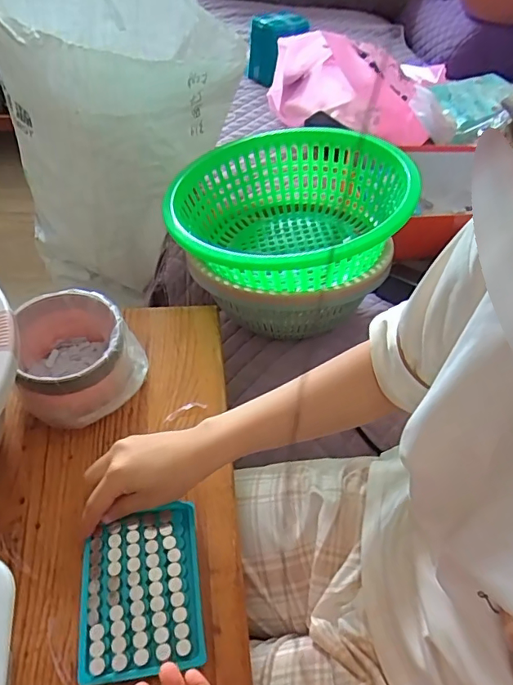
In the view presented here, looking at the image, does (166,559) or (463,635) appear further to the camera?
(166,559)

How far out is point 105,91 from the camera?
2.287 ft

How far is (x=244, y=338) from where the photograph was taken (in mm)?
732

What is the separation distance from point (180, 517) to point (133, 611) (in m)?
0.083

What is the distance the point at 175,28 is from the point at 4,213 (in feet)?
3.035

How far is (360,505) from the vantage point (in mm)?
507

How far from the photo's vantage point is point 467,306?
1.075 feet

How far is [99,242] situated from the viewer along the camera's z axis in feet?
3.102

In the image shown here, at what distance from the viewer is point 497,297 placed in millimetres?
282

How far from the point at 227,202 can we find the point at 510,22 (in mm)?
1026

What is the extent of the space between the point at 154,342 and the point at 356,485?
28.3 centimetres

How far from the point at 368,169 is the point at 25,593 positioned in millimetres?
647

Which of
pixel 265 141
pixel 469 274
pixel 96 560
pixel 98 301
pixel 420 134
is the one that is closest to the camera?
pixel 469 274

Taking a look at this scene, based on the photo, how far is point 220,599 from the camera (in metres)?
0.432

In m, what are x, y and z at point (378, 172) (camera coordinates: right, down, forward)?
(0.169, -0.235, 0.690)

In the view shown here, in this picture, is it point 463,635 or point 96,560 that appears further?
point 96,560

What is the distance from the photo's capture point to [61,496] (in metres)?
0.476

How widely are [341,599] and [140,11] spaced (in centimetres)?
92.7

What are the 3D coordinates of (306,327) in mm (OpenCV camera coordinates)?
(67, -20, 664)

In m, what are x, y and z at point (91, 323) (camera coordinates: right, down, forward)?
(-0.183, -0.021, 0.554)

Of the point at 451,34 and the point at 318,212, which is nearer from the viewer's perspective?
the point at 318,212

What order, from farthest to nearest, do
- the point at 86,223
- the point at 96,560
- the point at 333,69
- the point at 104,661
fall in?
the point at 333,69
the point at 86,223
the point at 96,560
the point at 104,661

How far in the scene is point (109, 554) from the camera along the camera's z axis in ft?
1.405
